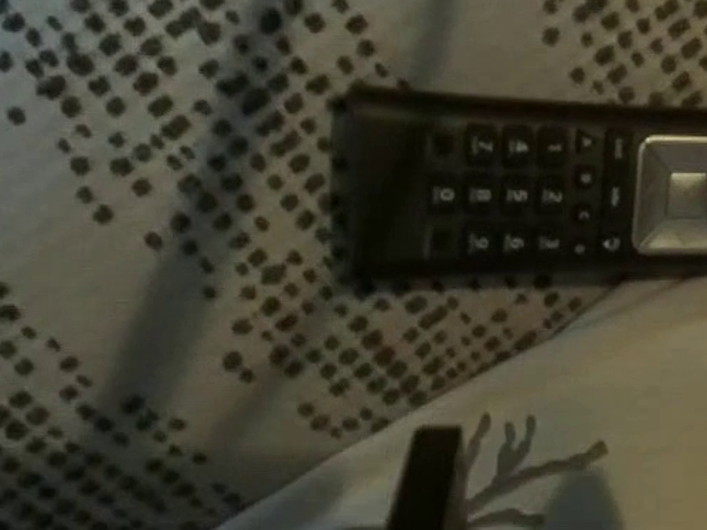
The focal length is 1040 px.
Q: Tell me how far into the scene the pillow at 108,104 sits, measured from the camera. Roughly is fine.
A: 30 centimeters
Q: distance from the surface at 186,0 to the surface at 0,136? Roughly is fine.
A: 6 centimeters
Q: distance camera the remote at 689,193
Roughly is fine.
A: 28 centimeters
